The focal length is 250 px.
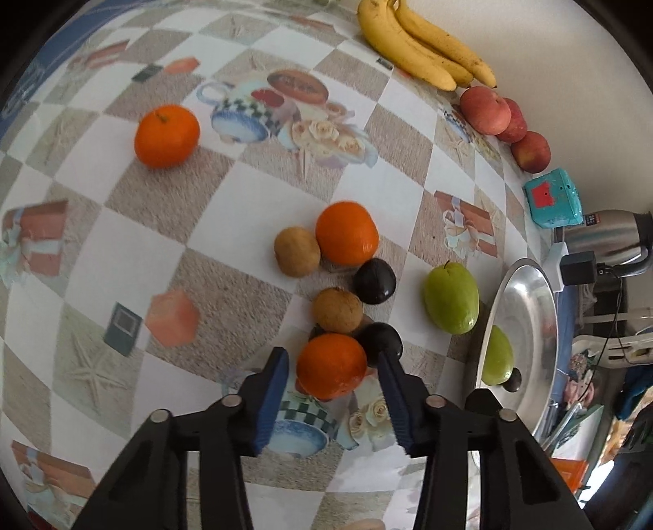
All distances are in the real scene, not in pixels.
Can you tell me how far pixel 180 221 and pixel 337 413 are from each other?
14.5cm

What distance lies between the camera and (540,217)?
0.896 ft

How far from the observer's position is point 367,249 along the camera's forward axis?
128mm

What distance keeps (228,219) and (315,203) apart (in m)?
0.054

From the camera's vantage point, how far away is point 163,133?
3.45 inches

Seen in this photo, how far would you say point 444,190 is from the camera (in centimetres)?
19.5

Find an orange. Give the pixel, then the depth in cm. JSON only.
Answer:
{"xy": [332, 366], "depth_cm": 11.2}

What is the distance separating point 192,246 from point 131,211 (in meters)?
0.047

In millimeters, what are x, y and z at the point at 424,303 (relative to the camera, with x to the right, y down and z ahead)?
(68, 12, 175)

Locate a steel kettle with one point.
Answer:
(604, 239)

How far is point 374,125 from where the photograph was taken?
173mm

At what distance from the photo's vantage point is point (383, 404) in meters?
0.153

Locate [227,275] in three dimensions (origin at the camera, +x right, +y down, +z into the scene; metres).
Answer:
(-0.055, -0.006, 0.125)

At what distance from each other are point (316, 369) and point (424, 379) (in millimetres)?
101

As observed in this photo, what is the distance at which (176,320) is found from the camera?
111 mm

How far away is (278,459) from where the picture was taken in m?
0.122

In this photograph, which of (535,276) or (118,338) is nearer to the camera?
(118,338)

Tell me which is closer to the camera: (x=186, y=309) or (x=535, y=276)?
(x=186, y=309)

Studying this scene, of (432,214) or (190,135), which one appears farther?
(432,214)
